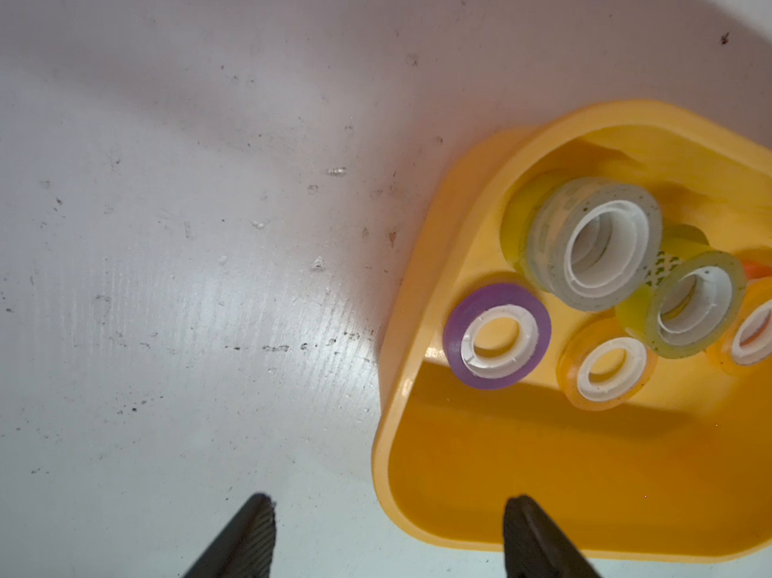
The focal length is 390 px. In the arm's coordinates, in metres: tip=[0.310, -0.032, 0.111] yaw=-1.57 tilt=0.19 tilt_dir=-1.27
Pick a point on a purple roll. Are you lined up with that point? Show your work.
Purple roll: pixel (504, 300)
Spot straight below the gripper: (346, 321)
Error right in the image ~ 0.073 m
Error up in the image ~ 0.009 m
Image right, in the arm's axes = (cos(yaw), sin(yaw)) = (cos(-1.57), sin(-1.57)) = (0.001, -1.000)
Image up, in the arm's axes = (-sin(yaw), cos(yaw)) = (1.000, 0.001)
Move = error right * image right + error up * image up = 0.073 * (0.001, -1.000) + 0.009 * (1.000, 0.001) = (0.009, -0.073) m
Goal = tip + move = (0.310, -0.032) + (0.009, -0.073) = (0.319, -0.105) m
Distance to move = sqrt(0.009**2 + (-0.073)**2) = 0.074 m
Lined up (within 0.02 m)? 0.074 >= 0.02, so no
